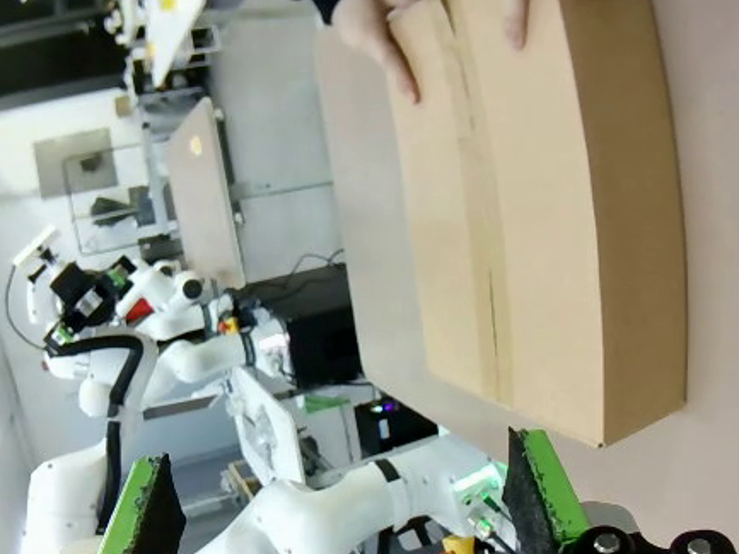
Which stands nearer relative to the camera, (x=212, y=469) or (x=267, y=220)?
(x=267, y=220)

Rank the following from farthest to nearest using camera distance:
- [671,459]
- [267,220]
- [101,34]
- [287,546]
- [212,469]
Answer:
[101,34]
[212,469]
[267,220]
[287,546]
[671,459]

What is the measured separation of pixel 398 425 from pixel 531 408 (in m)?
1.77

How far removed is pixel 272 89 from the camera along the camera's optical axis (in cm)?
368.3

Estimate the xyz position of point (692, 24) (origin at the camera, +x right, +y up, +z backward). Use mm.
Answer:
(232, 181, -376)

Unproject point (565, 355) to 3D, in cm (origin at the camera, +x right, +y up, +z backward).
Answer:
(14.4, -5.5, -43.4)

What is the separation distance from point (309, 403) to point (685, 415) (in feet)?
9.88

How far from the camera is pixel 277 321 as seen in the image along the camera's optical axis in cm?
198.9

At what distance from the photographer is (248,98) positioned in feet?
13.56

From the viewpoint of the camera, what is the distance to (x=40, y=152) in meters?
5.45

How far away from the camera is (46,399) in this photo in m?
5.49

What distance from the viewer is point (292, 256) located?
3.82 meters

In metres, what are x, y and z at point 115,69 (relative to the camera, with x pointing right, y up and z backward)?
(-2.622, 2.231, -5.890)

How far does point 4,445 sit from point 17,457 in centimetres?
42.9

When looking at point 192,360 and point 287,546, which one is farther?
point 192,360

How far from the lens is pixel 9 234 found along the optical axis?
5.33 m

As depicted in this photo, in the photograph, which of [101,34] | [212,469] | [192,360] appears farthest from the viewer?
[101,34]

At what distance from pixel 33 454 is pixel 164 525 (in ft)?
21.36

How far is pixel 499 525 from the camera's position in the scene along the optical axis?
3.069 feet

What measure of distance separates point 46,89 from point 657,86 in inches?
257.11

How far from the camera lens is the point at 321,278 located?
2.57 metres

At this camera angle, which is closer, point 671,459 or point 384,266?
point 671,459

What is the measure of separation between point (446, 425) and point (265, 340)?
4.209ft
